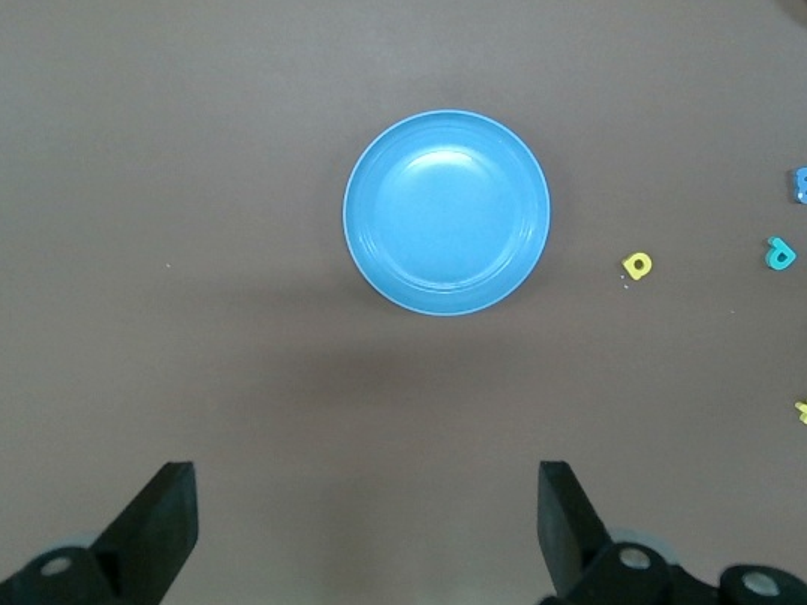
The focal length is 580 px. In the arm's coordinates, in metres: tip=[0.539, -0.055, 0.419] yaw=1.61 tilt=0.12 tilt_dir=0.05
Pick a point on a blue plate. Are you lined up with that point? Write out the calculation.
Blue plate: pixel (446, 217)
Where the gripper would land: (394, 232)
Gap right in the picture ≈ 0.053 m
Gap up in the picture ≈ 0.012 m
Picture right, in the arm's axes = (cos(yaw), sin(yaw)) = (cos(1.61), sin(1.61)) = (-0.039, 0.999)
Picture up, in the arm's axes = (-sin(yaw), cos(yaw)) = (-0.999, -0.039)
Move = gap right · picture right + gap up · picture up = 0.053 · (-0.039, 0.999) + 0.012 · (-0.999, -0.039) = (-0.014, 0.052) m
New position = tip + move = (0.539, -0.055) + (-0.014, 0.052) = (0.525, -0.003) m
Length of the move = √((-0.014)² + 0.052²) = 0.054 m
Lined up (within 0.02 m)? 0.054 ≥ 0.02, so no
